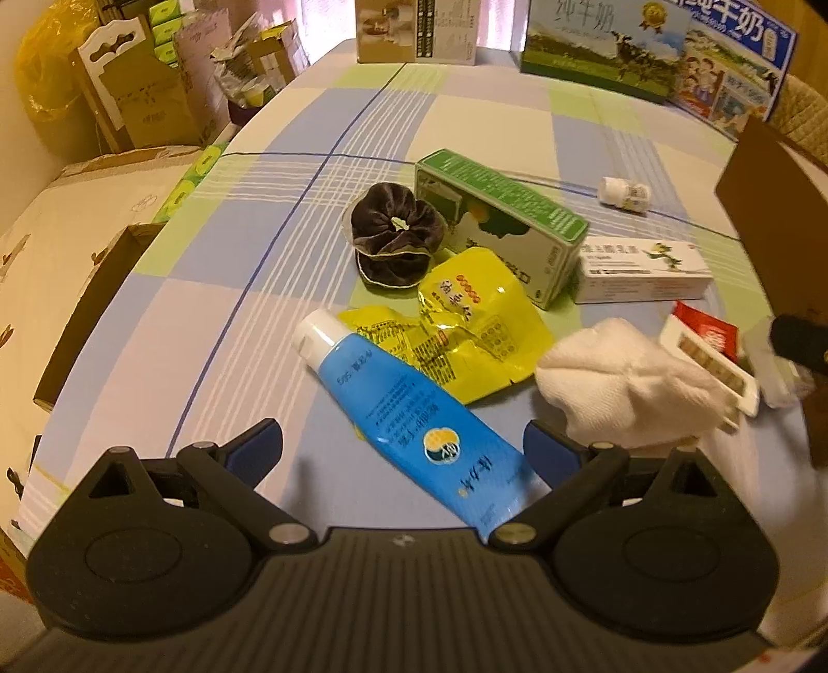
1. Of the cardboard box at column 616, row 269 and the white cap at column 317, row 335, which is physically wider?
cardboard box
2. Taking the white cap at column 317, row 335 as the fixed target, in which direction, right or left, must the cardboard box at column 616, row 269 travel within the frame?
left
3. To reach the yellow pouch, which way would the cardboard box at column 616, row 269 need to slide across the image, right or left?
left
